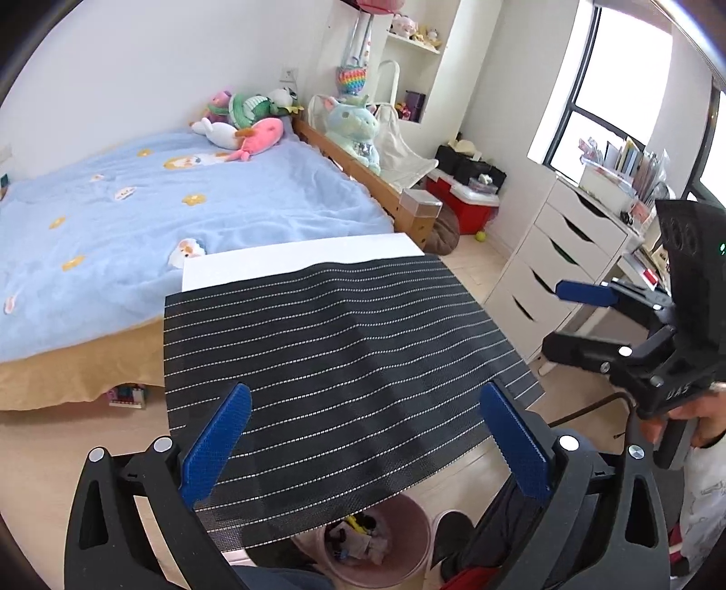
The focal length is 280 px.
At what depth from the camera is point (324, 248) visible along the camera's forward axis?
0.426m

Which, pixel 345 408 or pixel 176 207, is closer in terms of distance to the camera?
pixel 345 408

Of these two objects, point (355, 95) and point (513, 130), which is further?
point (513, 130)

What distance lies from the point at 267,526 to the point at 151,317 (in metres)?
0.393

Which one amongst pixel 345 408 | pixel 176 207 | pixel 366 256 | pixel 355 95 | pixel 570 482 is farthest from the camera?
pixel 355 95

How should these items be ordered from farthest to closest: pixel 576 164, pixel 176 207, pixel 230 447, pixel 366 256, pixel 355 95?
pixel 576 164 → pixel 355 95 → pixel 176 207 → pixel 366 256 → pixel 230 447

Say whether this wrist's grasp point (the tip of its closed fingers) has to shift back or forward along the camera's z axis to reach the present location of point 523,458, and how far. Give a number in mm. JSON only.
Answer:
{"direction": "back", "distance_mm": 60}

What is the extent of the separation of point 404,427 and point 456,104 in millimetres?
1798

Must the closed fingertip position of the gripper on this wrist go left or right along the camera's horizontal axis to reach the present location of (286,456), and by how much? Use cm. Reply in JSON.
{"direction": "left", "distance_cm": 6.8}

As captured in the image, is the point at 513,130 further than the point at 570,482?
Yes

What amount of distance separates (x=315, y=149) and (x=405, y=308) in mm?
828

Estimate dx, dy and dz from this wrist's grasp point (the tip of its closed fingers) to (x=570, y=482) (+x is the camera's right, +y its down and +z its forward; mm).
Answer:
(53, 11, -83)

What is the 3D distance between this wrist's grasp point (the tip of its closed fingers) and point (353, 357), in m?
0.168

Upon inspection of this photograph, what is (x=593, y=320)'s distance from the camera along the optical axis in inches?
29.97

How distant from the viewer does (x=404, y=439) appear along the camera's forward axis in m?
0.243

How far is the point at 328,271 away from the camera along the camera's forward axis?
1.240 feet

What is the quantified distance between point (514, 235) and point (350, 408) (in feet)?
5.445

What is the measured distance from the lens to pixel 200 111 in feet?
3.030

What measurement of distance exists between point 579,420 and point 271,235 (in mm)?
1296

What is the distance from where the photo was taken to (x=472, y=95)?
4.529 feet

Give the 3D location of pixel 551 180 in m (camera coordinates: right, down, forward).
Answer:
(1.058, -0.727, 1.221)

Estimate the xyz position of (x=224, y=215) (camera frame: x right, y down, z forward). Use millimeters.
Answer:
(-313, -204, 535)

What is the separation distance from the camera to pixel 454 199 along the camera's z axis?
4.855ft

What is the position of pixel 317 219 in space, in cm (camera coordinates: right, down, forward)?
(-9.8, -17.7, 53.5)

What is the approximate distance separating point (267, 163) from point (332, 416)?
91.4cm

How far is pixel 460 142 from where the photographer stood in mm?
1489

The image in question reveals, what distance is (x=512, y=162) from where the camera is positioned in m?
1.375
